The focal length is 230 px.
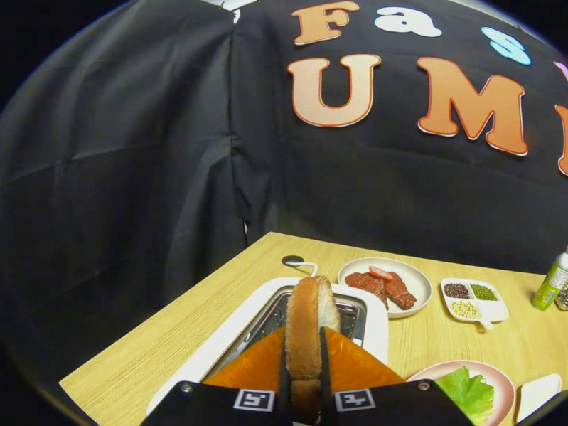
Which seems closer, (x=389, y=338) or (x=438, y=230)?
(x=389, y=338)

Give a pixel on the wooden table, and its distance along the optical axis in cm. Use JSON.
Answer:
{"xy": [158, 355], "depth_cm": 27.7}

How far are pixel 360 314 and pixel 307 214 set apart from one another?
29.09 inches

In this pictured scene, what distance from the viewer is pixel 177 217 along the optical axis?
76.9 cm

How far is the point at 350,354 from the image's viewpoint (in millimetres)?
90

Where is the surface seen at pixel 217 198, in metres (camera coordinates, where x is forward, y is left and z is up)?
(0.894, 0.261, 0.068)

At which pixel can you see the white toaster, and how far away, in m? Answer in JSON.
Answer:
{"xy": [215, 340], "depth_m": 0.140}

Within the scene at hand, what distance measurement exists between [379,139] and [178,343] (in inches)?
30.99

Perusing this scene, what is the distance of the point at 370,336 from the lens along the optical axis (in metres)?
0.14

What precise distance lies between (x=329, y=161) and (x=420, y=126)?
13.26 inches

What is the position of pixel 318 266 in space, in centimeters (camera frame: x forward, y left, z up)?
(56.1, -8.6, -15.1)

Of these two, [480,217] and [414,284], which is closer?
[414,284]

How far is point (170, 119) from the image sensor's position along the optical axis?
665 mm

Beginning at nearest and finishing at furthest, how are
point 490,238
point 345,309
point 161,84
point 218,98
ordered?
1. point 345,309
2. point 490,238
3. point 161,84
4. point 218,98

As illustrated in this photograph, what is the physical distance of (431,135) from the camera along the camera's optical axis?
558 millimetres

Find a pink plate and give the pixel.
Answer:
[502, 390]

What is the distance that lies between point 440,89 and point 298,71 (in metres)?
0.50

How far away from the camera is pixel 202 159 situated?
808 mm

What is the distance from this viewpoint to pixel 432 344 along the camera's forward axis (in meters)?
0.27

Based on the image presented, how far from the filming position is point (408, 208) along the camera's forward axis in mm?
669

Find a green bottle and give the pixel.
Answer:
[553, 279]
